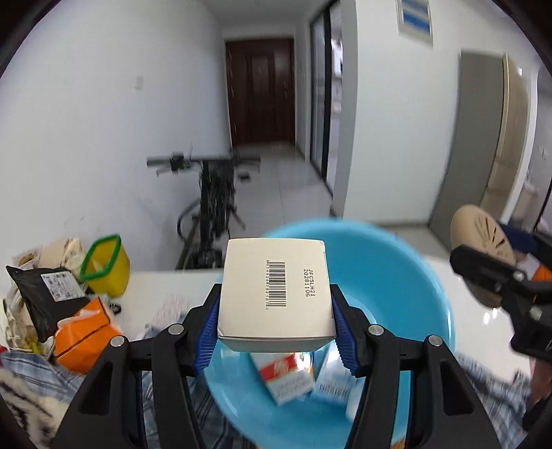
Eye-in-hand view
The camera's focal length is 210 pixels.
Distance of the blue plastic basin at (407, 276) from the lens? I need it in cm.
Around 25.7 centimeters.
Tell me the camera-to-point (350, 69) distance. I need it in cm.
About 103.5 centimeters.
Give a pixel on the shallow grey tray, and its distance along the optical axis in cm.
This photo doesn't show any shallow grey tray.
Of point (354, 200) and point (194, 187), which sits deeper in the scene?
Point (194, 187) lies farther out.
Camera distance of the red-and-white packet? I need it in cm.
About 22.2 centimeters.
